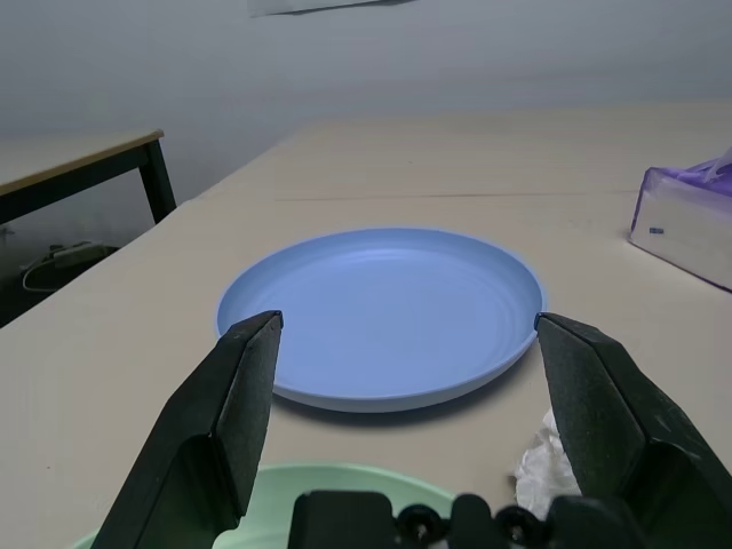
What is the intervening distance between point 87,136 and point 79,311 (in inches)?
43.32

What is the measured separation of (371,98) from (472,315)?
1.356 metres

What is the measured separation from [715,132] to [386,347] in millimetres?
687

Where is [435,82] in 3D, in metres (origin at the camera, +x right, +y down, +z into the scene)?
(0.218, -0.609, 1.431)

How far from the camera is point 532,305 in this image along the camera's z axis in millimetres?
254

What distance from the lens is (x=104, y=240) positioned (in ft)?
6.309

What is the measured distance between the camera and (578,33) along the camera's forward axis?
4.298 feet

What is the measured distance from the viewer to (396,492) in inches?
6.46

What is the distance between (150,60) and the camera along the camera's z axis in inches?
60.68

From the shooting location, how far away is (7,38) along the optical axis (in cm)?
158.8

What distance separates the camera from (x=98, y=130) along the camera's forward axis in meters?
1.690

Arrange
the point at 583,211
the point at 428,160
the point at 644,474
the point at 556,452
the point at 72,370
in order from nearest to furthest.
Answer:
the point at 644,474 → the point at 556,452 → the point at 72,370 → the point at 583,211 → the point at 428,160

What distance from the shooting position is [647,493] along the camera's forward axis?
2.87 inches

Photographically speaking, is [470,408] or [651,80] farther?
[651,80]

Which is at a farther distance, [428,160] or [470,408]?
[428,160]

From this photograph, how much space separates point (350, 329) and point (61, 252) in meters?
2.016

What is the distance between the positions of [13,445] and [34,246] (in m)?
2.207

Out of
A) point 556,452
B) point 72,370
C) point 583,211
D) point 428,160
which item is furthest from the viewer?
point 428,160

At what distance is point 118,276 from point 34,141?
115.6cm

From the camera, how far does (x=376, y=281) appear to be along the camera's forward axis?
321 millimetres

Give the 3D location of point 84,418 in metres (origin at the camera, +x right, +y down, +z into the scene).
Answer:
(-0.147, 0.075, 0.231)

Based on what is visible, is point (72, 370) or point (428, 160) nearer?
point (72, 370)

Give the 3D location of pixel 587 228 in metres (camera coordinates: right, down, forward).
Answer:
(0.192, -0.040, 0.390)
